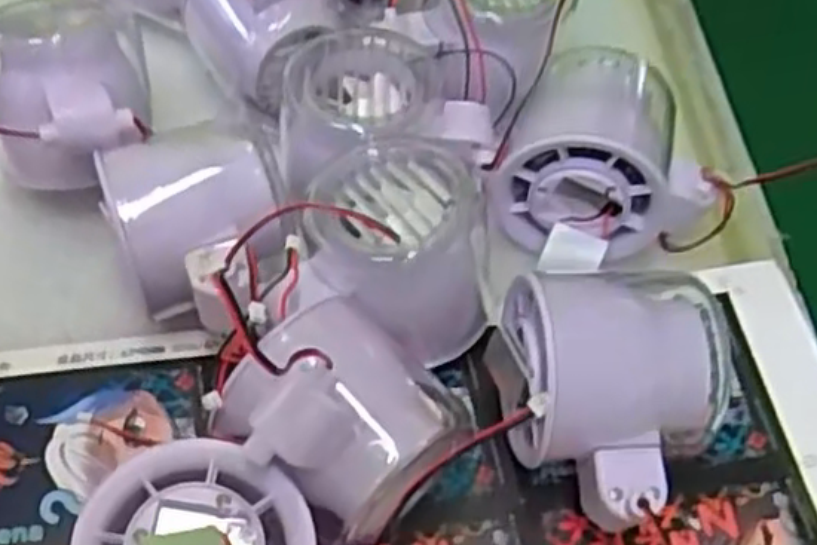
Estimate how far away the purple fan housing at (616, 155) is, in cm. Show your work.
Opposite edges: (487, 190), (715, 190)
True size ≈ 8.2 cm
Size in the image = 715 − 487 = 228 px
Focal length ≈ 1000 px
Depth = focal length × true size ÷ size in the image = 1000 × 8.2 ÷ 228 = 36.0 cm
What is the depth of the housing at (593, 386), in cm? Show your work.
Opposite edges: (607, 271), (609, 532)
True size ≈ 8.0 cm
Size in the image = √((609 − 607)² + (532 − 271)²) = 261 px
Depth = focal length × true size ÷ size in the image = 1000 × 8.0 ÷ 261 = 30.7 cm
